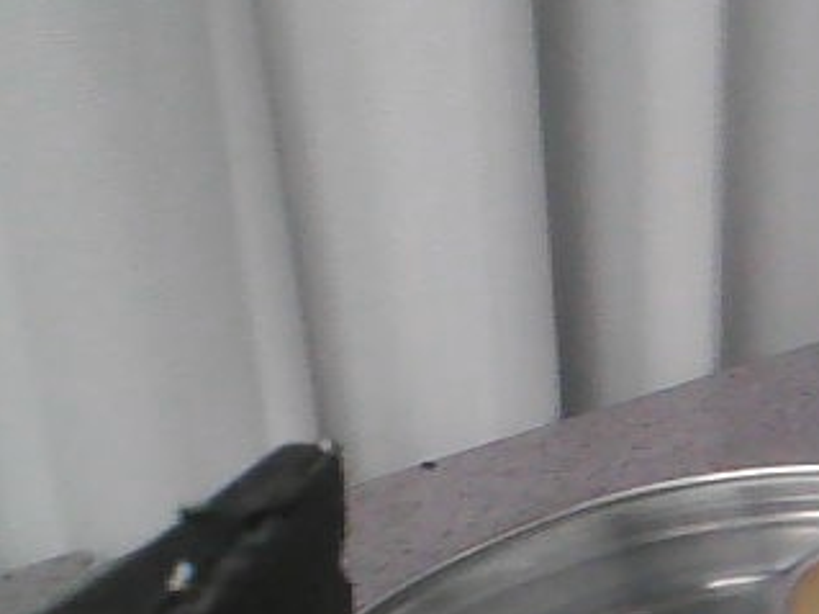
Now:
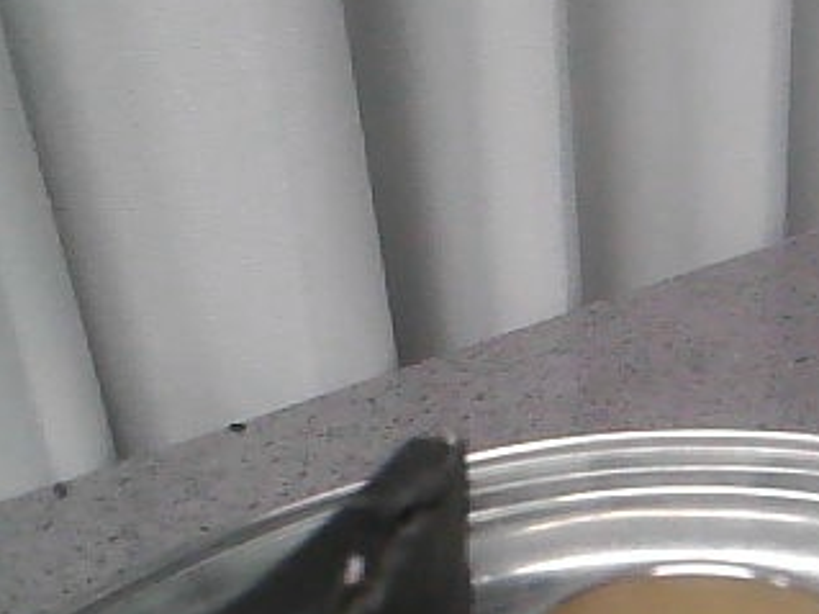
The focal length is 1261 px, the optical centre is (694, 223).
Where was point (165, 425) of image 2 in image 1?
[368, 461]
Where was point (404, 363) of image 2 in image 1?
[568, 415]
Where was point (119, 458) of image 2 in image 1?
hidden
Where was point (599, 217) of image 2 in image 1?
[739, 289]
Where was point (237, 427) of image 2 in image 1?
[429, 465]
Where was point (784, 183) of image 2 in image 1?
out of view
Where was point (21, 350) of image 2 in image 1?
[263, 389]
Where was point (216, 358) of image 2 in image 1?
[414, 403]
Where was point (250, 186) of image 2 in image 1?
[452, 255]
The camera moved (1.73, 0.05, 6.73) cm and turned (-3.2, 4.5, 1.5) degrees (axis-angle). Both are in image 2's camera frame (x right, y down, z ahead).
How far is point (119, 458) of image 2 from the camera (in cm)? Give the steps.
Match in image 1: hidden, so can't triangulate
Depth by eye ≈ 48.5 cm
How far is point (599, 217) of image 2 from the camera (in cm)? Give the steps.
Match in image 1: (739, 289)
Lens distortion: small
Without the rotation = (739, 289) rotated by (3.2, -4.5, -1.5) degrees = (641, 219)
Parallax in x = 641 − 599 = 42 px
Pixels from centre = 641 − 694 = -53 px
Depth = (focal length × move right − pixels from centre × move ahead) ÷ parallax = (1261 × 1.73 − (-53) × 6.73) ÷ 42 = (2181.53 − (-356.69)) ÷ 42 = 2538.22 ÷ 42 = 60.4 cm
